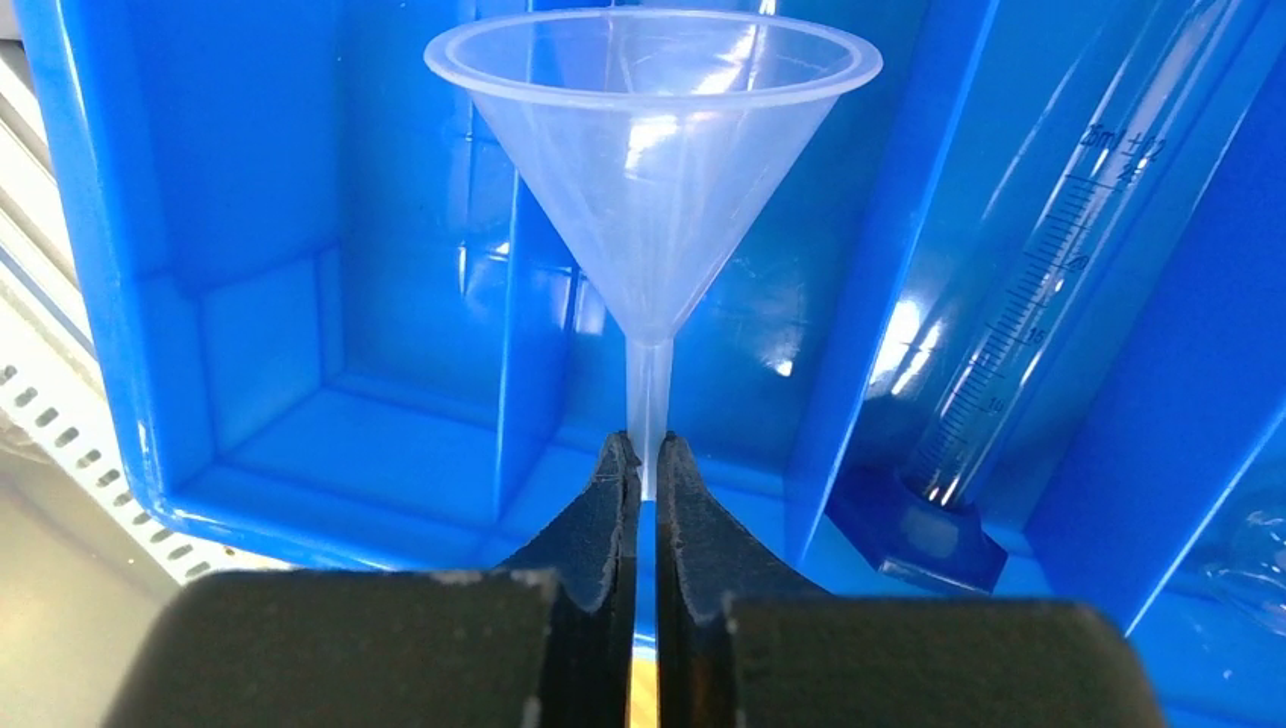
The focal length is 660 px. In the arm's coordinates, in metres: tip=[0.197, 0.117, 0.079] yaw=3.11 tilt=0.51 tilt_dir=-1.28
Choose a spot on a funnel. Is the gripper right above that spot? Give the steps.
Funnel: pixel (654, 106)
Where the gripper would land: (687, 340)
Offset right in the image ≈ 0.006 m (measured in the arm's xy plane; from this camera angle, the point appears left of the landing spot)
Offset up in the image ≈ 0.073 m
Image right, in the arm's axes = (cos(yaw), sin(yaw)) = (cos(3.11), sin(3.11)) = (-1.000, 0.032)
Image up, in the arm's axes = (-sin(yaw), cos(yaw)) = (-0.032, -1.000)
Move = offset right × image right + offset up × image up = 0.006 × (-1.000, 0.032) + 0.073 × (-0.032, -1.000) = (-0.008, -0.073) m
Goal = tip + move = (0.197, 0.117) + (-0.008, -0.073) = (0.189, 0.044) m
Length of the move = √((-0.008)² + (-0.073)²) = 0.073 m
Lined up (within 0.02 m)? 0.073 ≥ 0.02, so no
